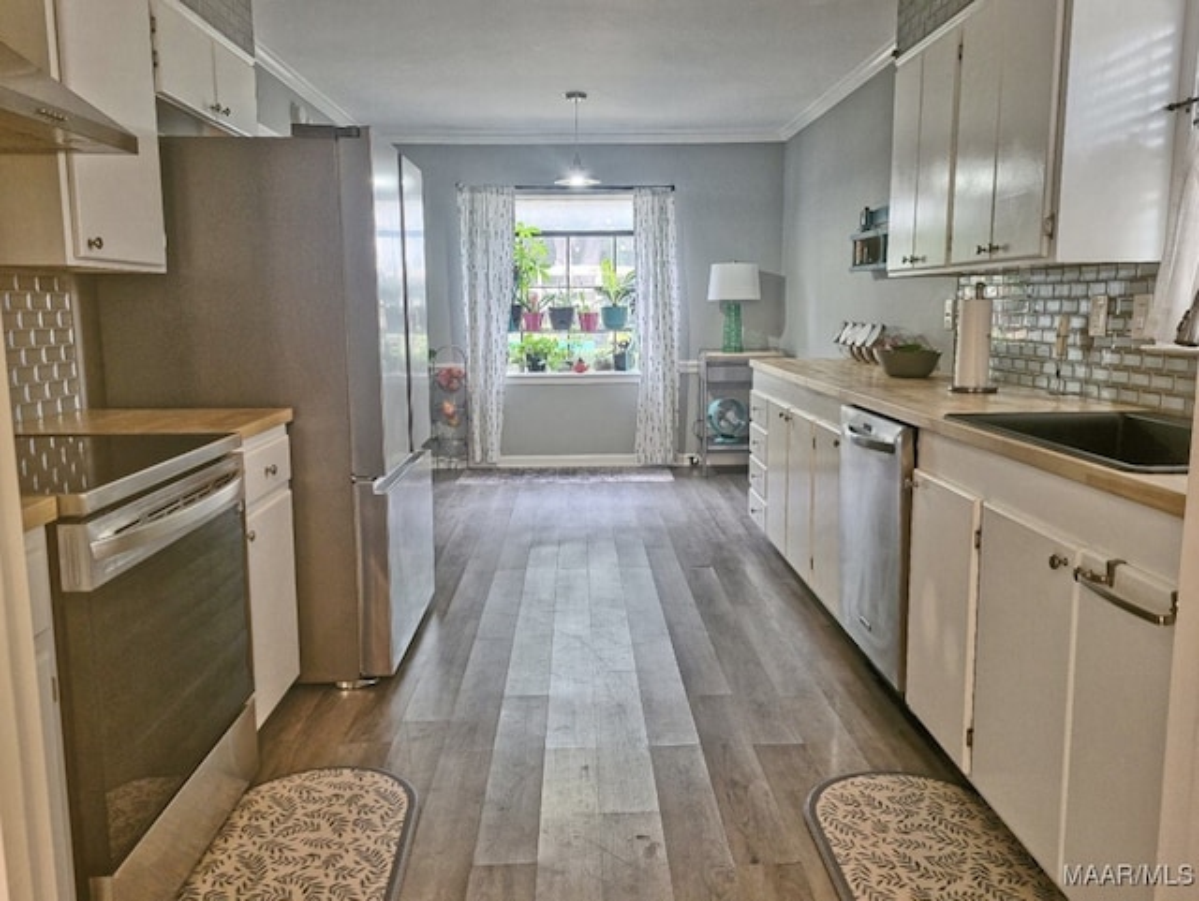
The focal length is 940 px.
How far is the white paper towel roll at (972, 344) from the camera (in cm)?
310.5
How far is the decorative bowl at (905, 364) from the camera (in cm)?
380.3
